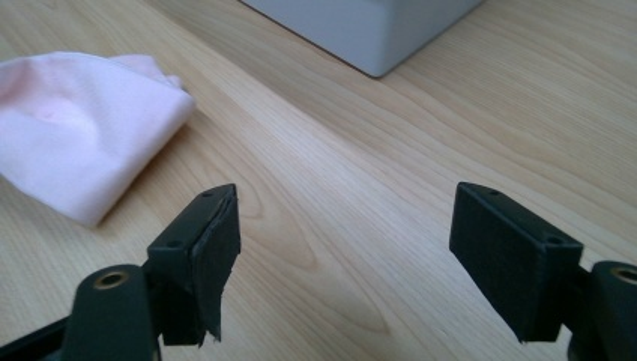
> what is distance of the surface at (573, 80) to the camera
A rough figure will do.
Maybe 21 cm.
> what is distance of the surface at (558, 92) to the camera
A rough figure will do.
Maybe 20 cm.
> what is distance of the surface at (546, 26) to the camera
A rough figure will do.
Maybe 24 cm.
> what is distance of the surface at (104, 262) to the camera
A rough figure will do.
Maybe 15 cm.
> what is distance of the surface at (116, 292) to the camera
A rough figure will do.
Maybe 6 cm.
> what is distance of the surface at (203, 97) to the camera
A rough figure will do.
Maybe 21 cm.
